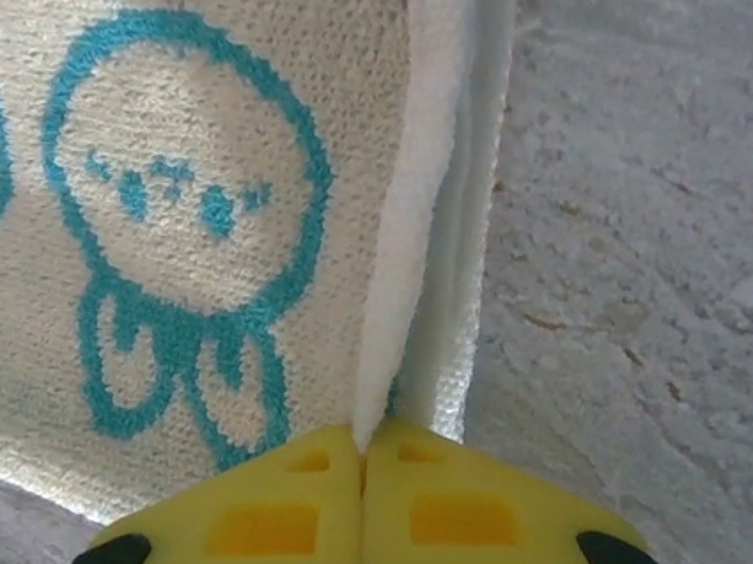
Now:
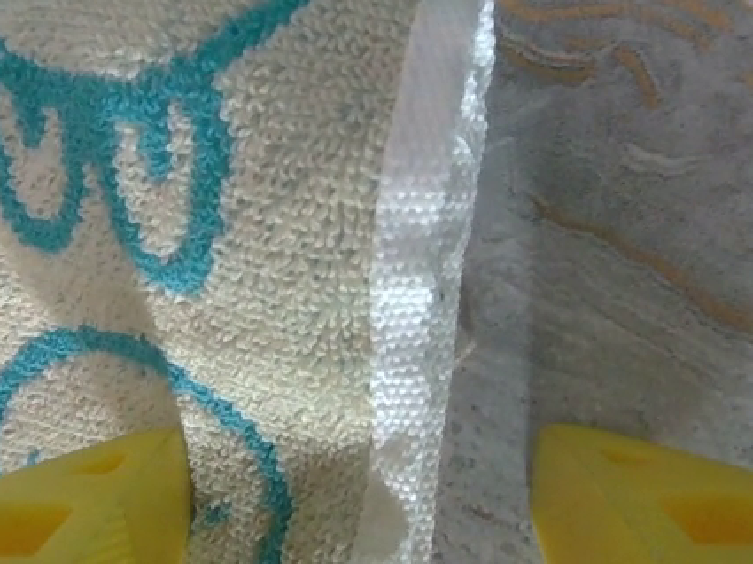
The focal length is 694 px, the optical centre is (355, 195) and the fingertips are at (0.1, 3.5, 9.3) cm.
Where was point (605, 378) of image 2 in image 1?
[707, 46]
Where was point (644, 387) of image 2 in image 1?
[751, 52]
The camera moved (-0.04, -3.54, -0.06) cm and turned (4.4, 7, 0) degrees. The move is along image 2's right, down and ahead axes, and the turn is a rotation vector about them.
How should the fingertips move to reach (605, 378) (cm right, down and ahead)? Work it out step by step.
Match in image 1: (707, 46)
Lens distortion: small
Corrected for the turn = (707, 46) rotated by (-4.4, -7, 0) degrees = (602, 107)
Shift in y = 107 - 378 = -271 px
Pixels from centre = 107 - 195 = -88 px
Depth = (focal length * move down - pixels from centre * move ahead) / shift = (694 * (-3.54) - (-88) * (-0.06)) / (-271) = (-2456.76 - 5.28) / (-271) = -2462.04 / (-271) = 9.1 cm
Right of the camera = (x - centre x) * depth / focal length = (605 - 355) * 9.1 / 694 = 3.3 cm
Down from the camera = (y - centre y) * depth / focal length = (378 - 195) * 9.1 / 694 = 2.4 cm
Offset = (right, down, depth) - fingertips = (3.3, 2.4, 9.1) - (0.1, 3.5, 9.3) = (3.2, -1.1, -0.2) cm
If I closed now, would that point be between the fingertips? maybe
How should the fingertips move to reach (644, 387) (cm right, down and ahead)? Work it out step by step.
Match in image 1: (751, 52)
Lens distortion: small
Corrected for the turn = (751, 52) rotated by (-4.4, -7, 0) degrees = (641, 113)
Shift in y = 113 - 387 = -274 px
Pixels from centre = 113 - 195 = -82 px
Depth = (focal length * move down - pixels from centre * move ahead) / shift = (694 * (-3.54) - (-82) * (-0.06)) / (-274) = (-2456.76 - 4.92) / (-274) = -2461.68 / (-274) = 9.0 cm
Right of the camera = (x - centre x) * depth / focal length = (644 - 355) * 9.0 / 694 = 3.7 cm
Down from the camera = (y - centre y) * depth / focal length = (387 - 195) * 9.0 / 694 = 2.5 cm
Offset = (right, down, depth) - fingertips = (3.7, 2.5, 9.0) - (0.1, 3.5, 9.3) = (3.6, -1.0, -0.3) cm
If I closed now, would that point be between the fingertips? maybe
